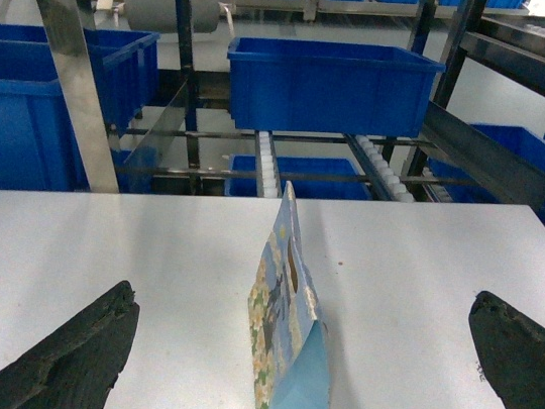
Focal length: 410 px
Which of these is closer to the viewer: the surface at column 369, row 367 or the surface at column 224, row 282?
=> surface at column 369, row 367
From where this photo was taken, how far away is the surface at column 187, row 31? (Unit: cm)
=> 104.9
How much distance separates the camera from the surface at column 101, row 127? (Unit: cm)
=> 46.1
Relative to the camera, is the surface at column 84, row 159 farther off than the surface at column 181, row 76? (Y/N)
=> N
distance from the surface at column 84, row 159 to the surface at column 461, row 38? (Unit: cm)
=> 98.8
